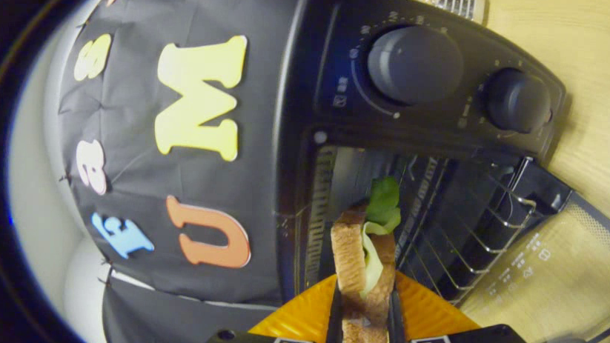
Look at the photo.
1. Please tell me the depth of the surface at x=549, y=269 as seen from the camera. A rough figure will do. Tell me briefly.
About 9 centimetres.
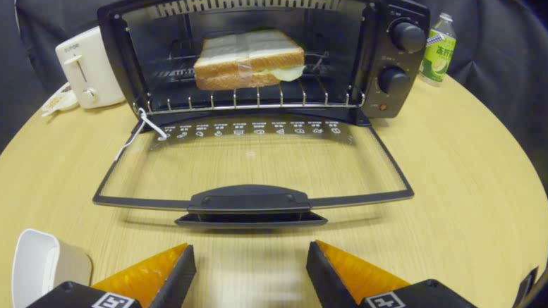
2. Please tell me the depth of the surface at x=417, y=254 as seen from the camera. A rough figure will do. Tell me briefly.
About 16 centimetres.
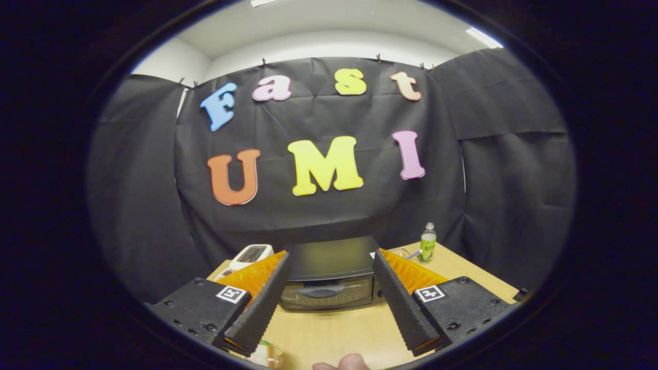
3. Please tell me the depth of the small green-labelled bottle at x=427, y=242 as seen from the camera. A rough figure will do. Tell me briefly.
About 54 centimetres.
